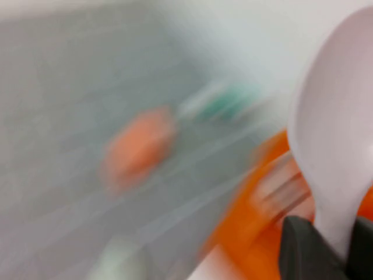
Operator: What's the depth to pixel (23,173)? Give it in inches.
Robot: 14.9 in.
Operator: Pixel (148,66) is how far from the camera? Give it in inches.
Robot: 21.0 in.
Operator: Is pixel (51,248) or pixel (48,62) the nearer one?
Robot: Pixel (51,248).
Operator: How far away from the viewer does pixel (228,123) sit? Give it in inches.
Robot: 19.5 in.
